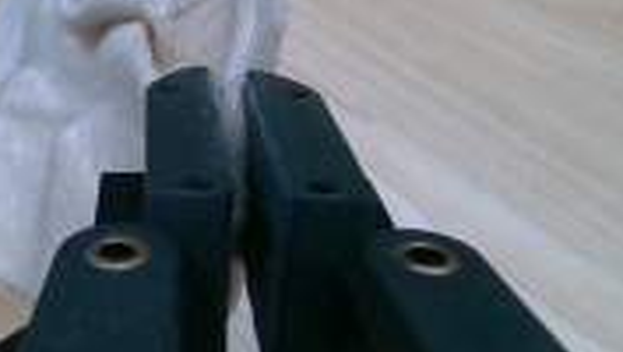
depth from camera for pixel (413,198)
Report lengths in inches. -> 8.9 in
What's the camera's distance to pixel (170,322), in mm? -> 63 mm
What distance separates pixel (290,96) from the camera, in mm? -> 100 mm
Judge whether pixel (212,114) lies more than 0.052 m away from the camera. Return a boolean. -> true
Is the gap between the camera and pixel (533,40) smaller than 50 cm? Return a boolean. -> true
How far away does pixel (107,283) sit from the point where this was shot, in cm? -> 6.6 cm
